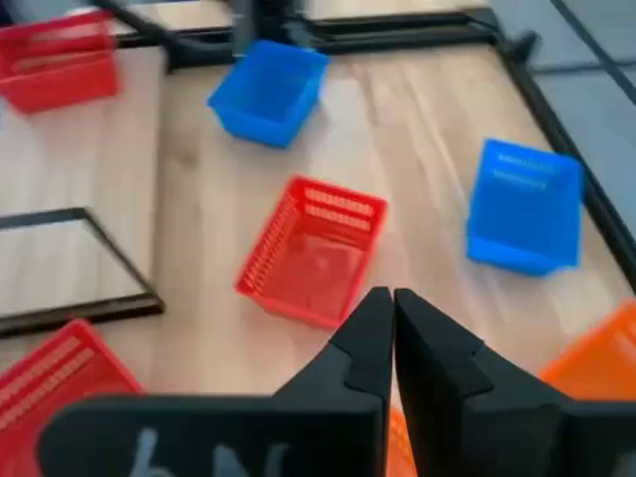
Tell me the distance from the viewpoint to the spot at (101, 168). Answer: About 50.8 cm.
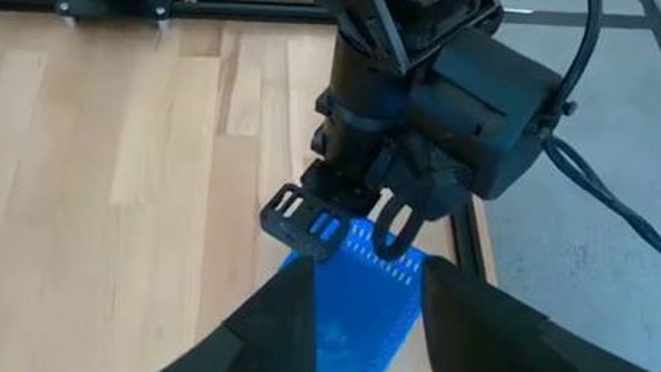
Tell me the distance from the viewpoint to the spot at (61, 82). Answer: About 55.0 cm.
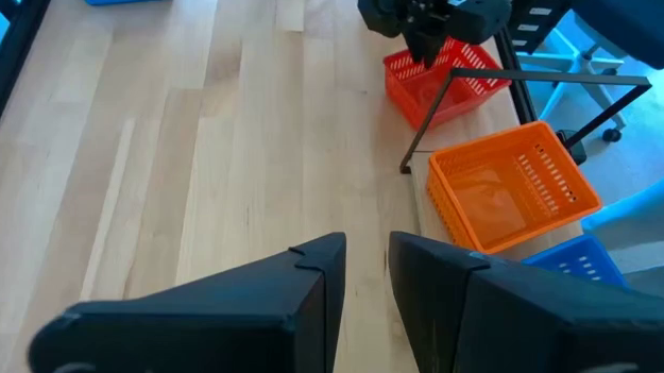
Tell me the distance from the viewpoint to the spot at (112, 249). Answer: About 37.0 cm.
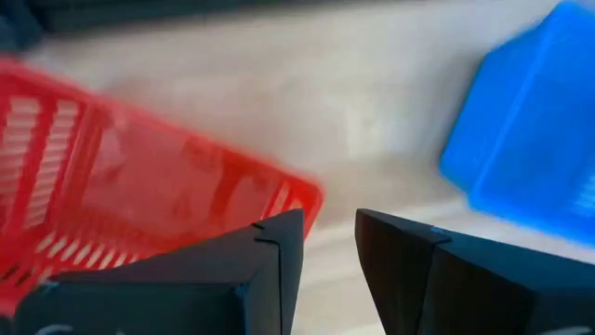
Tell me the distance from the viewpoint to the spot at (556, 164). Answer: About 23.8 cm.
